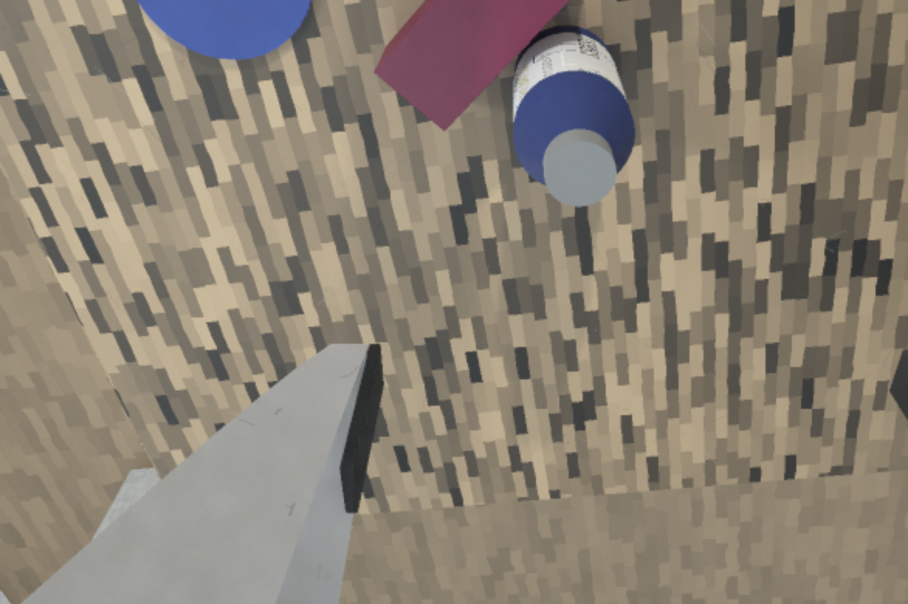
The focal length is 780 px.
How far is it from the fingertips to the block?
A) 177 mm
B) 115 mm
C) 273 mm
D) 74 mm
C
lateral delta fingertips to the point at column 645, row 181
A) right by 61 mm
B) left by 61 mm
A
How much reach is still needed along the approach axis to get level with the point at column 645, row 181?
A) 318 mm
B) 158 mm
A
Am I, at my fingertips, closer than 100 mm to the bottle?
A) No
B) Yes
A
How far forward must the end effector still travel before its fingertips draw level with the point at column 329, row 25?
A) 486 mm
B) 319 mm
B
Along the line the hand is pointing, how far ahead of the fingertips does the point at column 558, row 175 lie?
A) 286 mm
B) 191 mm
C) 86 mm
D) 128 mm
B
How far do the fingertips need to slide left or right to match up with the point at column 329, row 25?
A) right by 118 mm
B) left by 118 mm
B
